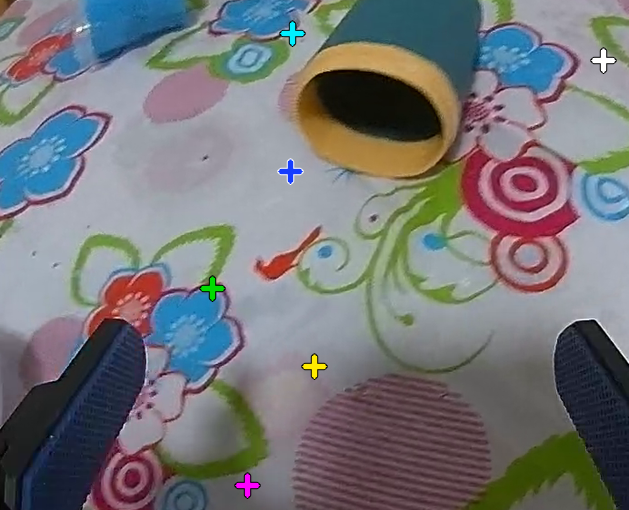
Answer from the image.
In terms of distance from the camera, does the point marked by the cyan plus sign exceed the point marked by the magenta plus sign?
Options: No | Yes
Yes
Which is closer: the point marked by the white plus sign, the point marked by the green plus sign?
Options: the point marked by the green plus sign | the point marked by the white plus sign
the point marked by the green plus sign
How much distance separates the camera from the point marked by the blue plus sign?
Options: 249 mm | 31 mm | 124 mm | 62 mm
249 mm
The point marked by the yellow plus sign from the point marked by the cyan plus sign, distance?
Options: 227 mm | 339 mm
227 mm
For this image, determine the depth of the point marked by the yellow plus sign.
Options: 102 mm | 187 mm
187 mm
